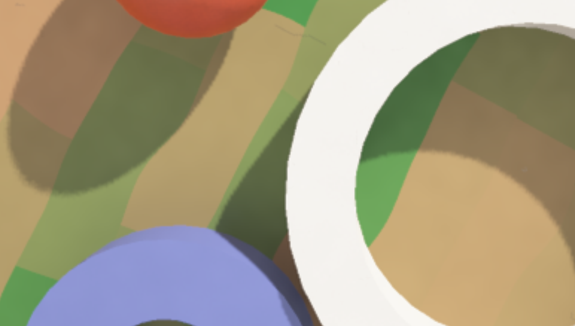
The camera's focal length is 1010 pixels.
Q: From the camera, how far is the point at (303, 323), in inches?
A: 9.0 inches
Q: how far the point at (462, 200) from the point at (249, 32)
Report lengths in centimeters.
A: 6.5 centimeters
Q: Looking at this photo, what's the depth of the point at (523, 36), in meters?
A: 0.235 meters
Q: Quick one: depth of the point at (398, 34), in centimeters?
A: 21.3 centimeters
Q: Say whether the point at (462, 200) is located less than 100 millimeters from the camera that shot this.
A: No
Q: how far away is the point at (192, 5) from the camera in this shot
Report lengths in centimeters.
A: 20.5 centimeters
